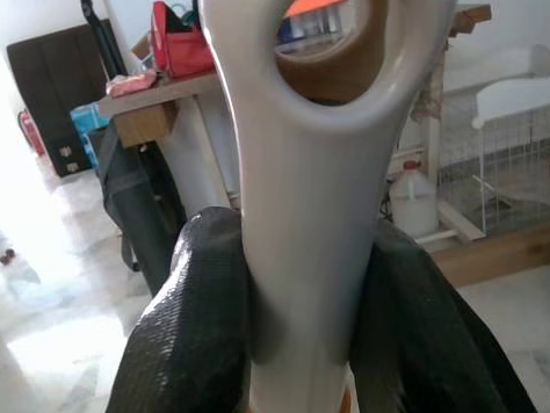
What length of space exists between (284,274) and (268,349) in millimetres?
20

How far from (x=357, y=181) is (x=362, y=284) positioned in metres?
0.022

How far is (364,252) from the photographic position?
0.072 metres

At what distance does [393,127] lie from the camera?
0.063 meters

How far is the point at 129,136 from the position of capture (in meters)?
1.110

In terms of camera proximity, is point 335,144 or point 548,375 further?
point 548,375

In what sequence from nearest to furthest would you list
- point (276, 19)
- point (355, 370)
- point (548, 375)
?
point (276, 19) → point (355, 370) → point (548, 375)

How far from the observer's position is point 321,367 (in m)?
0.085

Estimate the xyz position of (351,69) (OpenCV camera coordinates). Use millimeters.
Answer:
(11, -19, 66)

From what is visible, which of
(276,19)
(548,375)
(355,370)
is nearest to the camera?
(276,19)

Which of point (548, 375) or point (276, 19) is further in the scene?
point (548, 375)

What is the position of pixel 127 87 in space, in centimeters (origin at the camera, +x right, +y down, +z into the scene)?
(-35.0, -28.2, 110.5)

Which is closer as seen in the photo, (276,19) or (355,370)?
(276,19)

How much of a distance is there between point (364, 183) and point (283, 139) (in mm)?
13

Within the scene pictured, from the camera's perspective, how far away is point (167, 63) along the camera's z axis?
3.758 ft

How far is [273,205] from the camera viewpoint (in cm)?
6.5

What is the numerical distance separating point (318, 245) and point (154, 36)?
1.209m

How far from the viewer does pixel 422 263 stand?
0.247 feet

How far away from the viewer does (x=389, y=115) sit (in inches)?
2.40

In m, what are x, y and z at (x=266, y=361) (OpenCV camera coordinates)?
(-0.002, 0.028, 0.085)

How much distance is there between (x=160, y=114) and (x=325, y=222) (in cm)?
109.5

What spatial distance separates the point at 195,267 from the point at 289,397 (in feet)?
0.122

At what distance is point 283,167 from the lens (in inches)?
2.41
